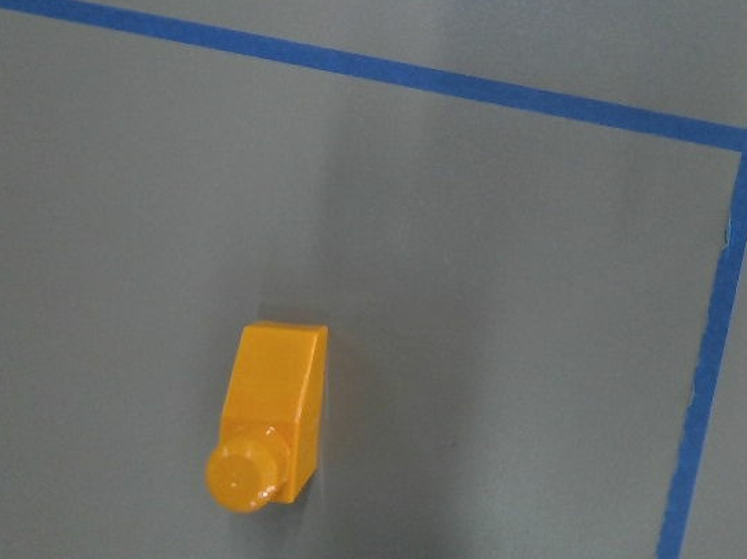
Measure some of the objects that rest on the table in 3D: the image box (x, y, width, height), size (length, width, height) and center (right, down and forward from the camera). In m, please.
- orange plastic block: [205, 322, 123, 190]; [0.063, 0.033, 0.056]; [-0.039, 0.050, 0.263] m

